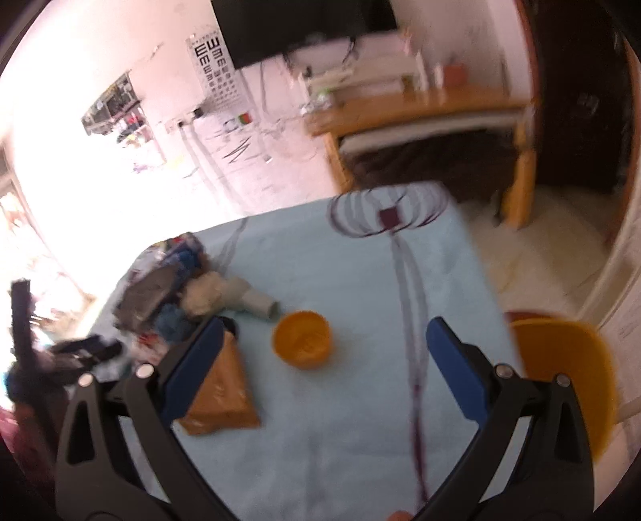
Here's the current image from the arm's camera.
### The spot at pixel <180, 273> further away than the yellow cup seen at <303, 344>? Reply YES or NO.
YES.

### Could you estimate how far the spot at pixel <280, 200> is from the camera, in millimetres?
1621

### Tell me which of the spot at pixel <373, 350> and the spot at pixel <506, 220> sits nearer to the lens.
spot at pixel <373, 350>

### Estimate depth: the spot at pixel <256, 357>. I need it in millimetres.
173

